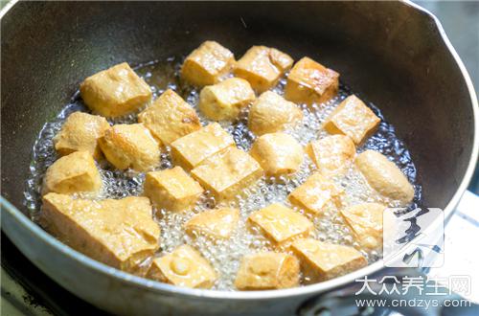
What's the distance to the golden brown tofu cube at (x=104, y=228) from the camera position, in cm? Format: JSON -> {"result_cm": 41.7}
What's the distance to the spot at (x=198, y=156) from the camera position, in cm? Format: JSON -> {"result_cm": 46.8}
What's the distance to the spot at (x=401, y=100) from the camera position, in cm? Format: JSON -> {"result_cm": 52.6}
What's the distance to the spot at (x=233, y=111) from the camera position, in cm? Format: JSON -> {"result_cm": 50.7}
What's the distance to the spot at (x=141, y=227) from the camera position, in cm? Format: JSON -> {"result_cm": 42.3}
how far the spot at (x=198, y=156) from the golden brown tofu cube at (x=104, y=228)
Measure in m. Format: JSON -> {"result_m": 0.076}
